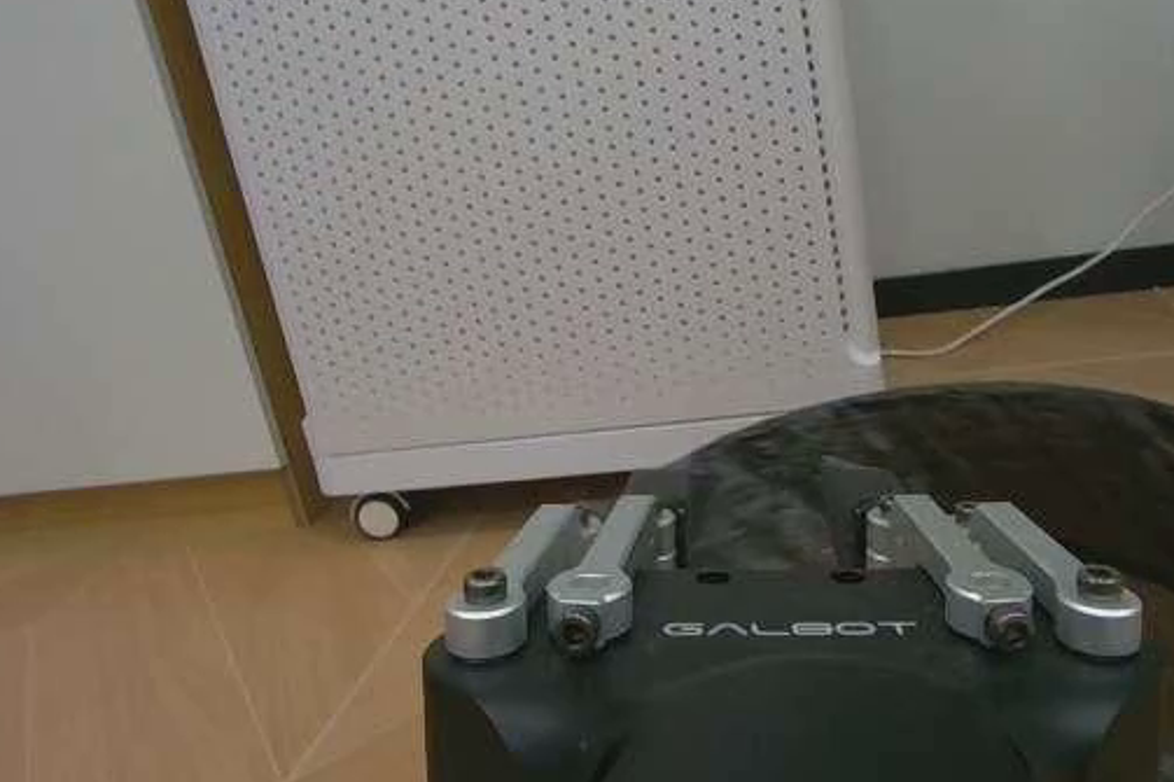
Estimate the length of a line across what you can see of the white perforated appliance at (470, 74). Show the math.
Physical span ≈ 53.8 cm
Opposite edges: (220, 105), (836, 29)
Span in the image = √((836 − 220)² + (105 − 29)²) = 621 px
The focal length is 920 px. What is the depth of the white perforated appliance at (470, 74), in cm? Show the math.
Depth = focal length × physical span ÷ span in the image = 920 × 53.8 ÷ 621 = 79.7 cm
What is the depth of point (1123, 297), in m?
1.243
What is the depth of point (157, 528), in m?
1.020
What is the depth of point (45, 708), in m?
0.738
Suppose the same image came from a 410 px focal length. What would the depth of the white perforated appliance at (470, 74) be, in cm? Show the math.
Depth = focal length × physical span ÷ span in the image = 410 × 53.8 ÷ 621 = 35.5 cm
